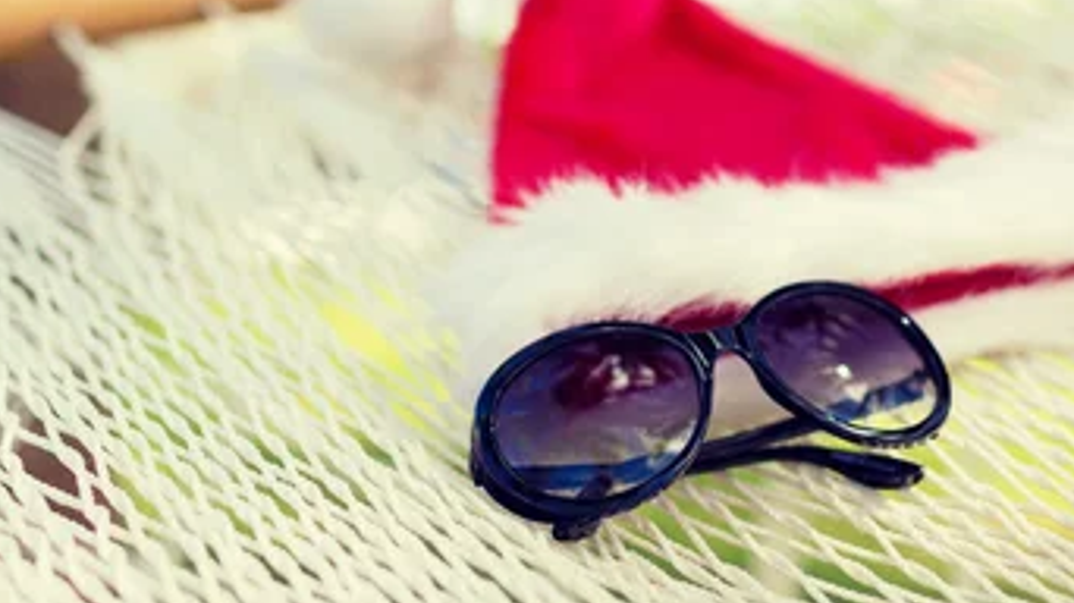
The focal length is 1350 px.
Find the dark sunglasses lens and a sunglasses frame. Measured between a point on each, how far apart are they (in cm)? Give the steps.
Dark sunglasses lens: at (598, 416), depth ≈ 38.1 cm
Sunglasses frame: at (705, 365), depth ≈ 38.7 cm
Gap in the image plane ≈ 3.4 cm
Depth gap = 38.7 − 38.1 = 0.6 cm
Straight-line distance = √(gap in the image plane² + depth gap²) = √(3.4² + 0.6²) = 3.5 cm
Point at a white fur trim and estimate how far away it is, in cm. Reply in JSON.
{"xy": [937, 224], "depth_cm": 43.5}
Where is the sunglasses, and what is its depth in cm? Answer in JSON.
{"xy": [661, 403], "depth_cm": 38.4}
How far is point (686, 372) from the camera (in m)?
0.390
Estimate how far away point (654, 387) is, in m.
0.389
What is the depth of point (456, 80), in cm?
64.0
